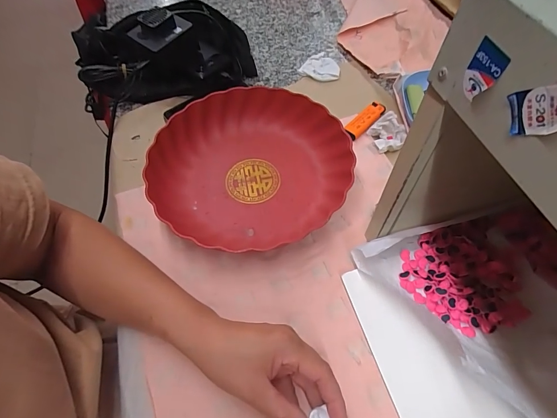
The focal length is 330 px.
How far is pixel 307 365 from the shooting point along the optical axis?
0.267 metres

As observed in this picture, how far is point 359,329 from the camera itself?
33.3cm

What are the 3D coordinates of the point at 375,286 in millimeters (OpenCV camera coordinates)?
(99, 79, 337)

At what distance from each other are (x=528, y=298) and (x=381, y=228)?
15.9cm

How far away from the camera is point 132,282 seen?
0.317m

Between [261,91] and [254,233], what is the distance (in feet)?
0.680

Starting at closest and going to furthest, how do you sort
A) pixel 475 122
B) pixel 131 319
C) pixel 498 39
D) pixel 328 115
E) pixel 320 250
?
pixel 498 39, pixel 475 122, pixel 131 319, pixel 320 250, pixel 328 115

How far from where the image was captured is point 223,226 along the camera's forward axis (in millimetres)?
401

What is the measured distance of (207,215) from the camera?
0.415 meters

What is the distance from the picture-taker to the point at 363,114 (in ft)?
1.568

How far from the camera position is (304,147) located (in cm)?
46.8

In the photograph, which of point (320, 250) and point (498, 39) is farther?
point (320, 250)

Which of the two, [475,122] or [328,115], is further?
[328,115]

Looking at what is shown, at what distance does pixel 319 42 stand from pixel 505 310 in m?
0.521

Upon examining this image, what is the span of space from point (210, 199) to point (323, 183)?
14.8 centimetres

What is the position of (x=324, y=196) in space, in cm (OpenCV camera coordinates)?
(5.8, -1.6, 41.1)

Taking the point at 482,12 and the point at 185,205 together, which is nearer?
the point at 482,12

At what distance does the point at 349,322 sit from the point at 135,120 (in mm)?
428

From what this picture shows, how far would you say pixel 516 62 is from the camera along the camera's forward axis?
0.148 m

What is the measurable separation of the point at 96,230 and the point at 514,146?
36.3 cm

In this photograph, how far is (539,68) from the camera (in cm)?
14.0

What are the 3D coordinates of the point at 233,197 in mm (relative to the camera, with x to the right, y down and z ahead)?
(-58, -14, 426)

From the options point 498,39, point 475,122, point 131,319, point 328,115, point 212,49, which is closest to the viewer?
point 498,39
